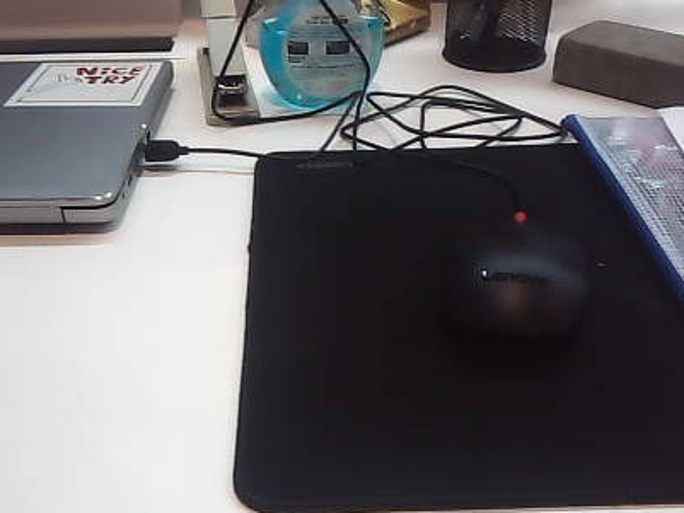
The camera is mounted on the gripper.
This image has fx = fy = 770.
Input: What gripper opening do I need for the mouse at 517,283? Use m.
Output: 0.059 metres
